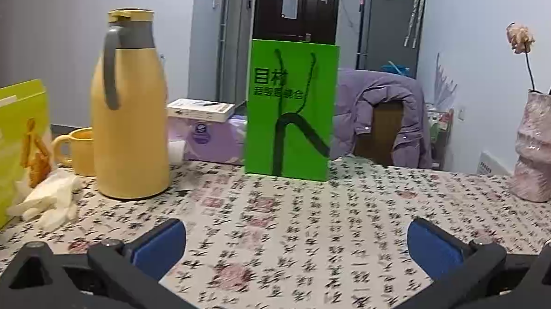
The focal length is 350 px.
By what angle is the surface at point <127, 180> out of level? 88 deg
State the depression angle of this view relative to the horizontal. 18 deg
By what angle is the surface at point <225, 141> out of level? 88 deg
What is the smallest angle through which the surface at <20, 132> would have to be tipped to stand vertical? 4 deg
